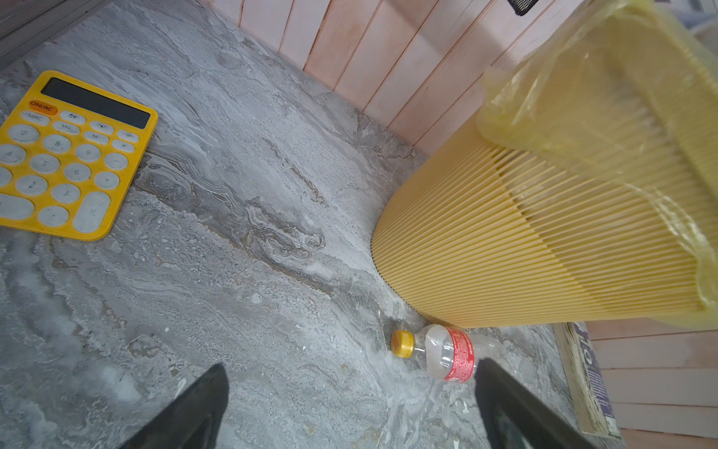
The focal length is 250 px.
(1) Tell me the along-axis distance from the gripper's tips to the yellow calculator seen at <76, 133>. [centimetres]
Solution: approx. 17.6 cm
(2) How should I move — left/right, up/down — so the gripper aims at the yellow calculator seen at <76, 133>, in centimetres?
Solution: left by 24.0 cm, up by 6.1 cm
